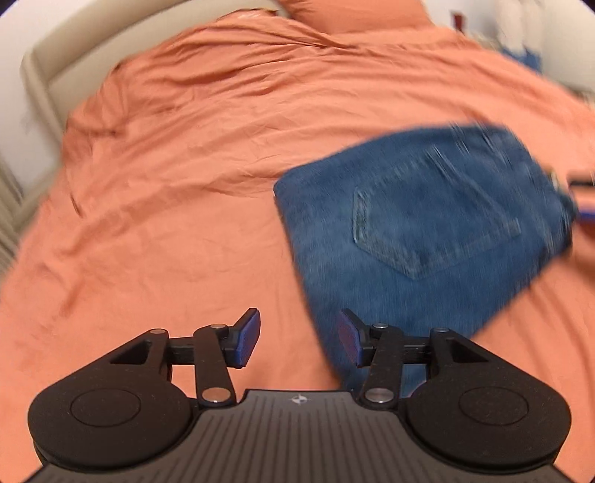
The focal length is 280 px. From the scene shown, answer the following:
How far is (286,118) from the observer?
45.5cm

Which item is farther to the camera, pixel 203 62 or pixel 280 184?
pixel 203 62

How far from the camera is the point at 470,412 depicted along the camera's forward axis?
47 mm

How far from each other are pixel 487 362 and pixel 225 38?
957mm

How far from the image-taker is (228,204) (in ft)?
1.13

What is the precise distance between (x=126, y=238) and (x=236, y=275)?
0.20 m

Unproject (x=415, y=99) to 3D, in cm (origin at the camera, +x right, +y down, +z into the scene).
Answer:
(22.1, -28.1, 43.6)

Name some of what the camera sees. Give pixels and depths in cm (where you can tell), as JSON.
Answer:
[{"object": "bed cover", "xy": [185, 186], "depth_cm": 36.1}, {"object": "folded pants", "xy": [420, 230]}]

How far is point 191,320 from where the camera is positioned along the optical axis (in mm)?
260

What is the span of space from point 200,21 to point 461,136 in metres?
1.09

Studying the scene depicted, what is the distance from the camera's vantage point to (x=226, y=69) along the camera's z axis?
0.67 metres

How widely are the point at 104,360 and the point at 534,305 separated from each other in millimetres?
317

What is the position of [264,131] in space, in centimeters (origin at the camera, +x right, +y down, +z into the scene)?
(-5.9, -20.2, 44.7)

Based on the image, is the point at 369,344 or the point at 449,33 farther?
the point at 449,33

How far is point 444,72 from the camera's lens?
496 mm

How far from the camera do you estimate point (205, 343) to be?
0.289 ft

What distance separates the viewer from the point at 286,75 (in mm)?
570

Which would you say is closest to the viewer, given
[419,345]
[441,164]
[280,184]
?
[419,345]
